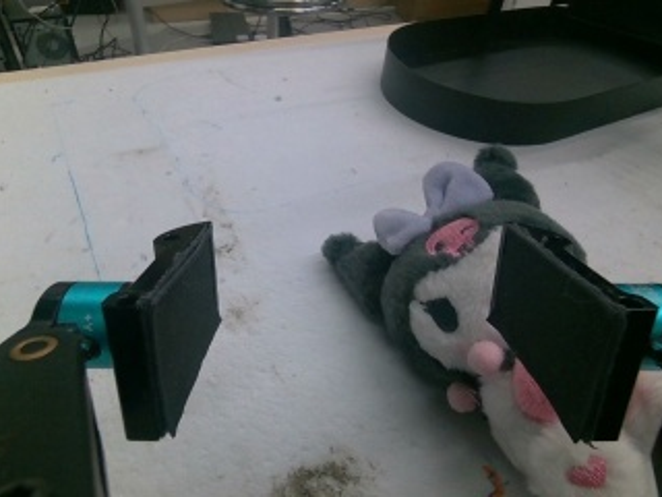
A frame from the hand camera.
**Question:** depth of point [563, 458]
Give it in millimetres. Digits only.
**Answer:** 113

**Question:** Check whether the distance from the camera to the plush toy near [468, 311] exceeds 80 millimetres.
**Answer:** yep

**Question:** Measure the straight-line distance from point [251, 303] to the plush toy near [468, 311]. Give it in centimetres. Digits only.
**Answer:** 8.9

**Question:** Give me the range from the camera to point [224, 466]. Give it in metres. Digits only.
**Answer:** 0.139

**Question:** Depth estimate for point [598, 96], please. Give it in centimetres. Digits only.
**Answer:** 30.2

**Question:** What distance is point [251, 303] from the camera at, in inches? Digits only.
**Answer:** 7.4

